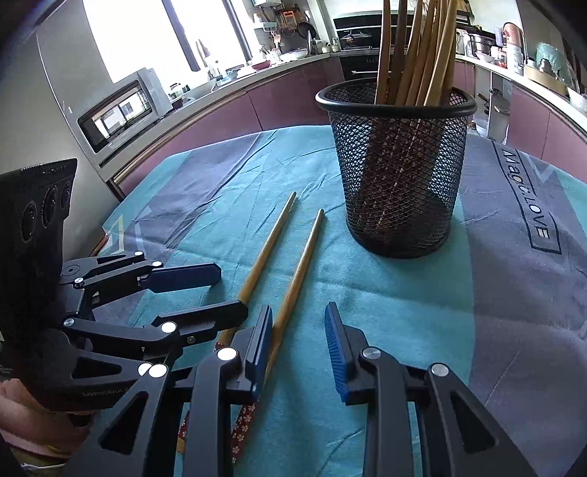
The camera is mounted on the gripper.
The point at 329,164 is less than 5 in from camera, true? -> nope
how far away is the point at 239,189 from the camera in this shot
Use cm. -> 24.9 cm or so.
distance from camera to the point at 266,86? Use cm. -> I'd estimate 101.4 cm.
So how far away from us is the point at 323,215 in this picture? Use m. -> About 0.183 m.
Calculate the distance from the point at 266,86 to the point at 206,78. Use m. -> About 0.515 m.
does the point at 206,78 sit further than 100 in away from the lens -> nope
